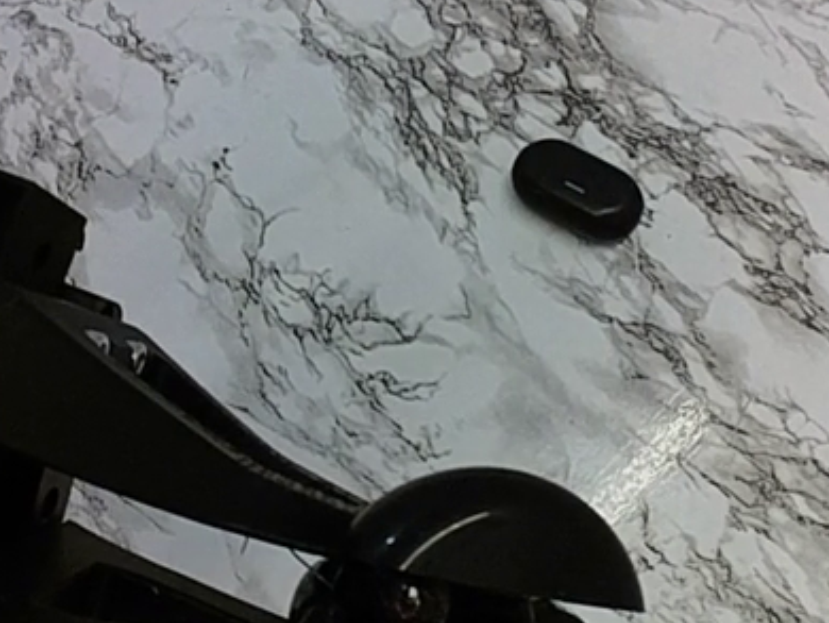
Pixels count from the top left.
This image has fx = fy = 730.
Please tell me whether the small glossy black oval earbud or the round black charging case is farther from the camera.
small glossy black oval earbud
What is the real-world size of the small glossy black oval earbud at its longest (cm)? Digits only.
6.7
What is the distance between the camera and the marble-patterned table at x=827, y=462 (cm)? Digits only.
30.1
